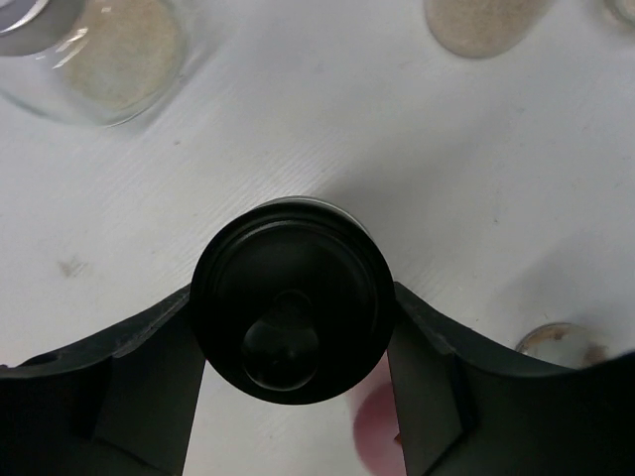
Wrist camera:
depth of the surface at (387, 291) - 0.113 m
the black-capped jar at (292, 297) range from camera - 0.108 m
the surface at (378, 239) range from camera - 0.240 m
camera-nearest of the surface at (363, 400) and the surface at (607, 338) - The surface at (363, 400)
